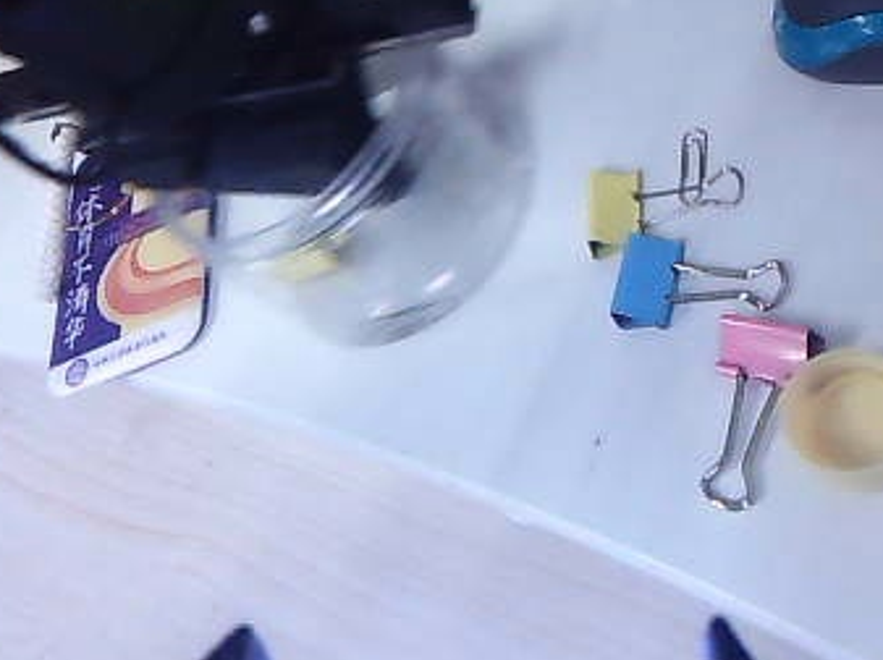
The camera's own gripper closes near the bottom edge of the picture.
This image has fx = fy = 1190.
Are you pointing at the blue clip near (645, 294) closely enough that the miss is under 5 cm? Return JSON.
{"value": false}

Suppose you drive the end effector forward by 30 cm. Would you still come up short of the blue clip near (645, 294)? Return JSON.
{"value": false}

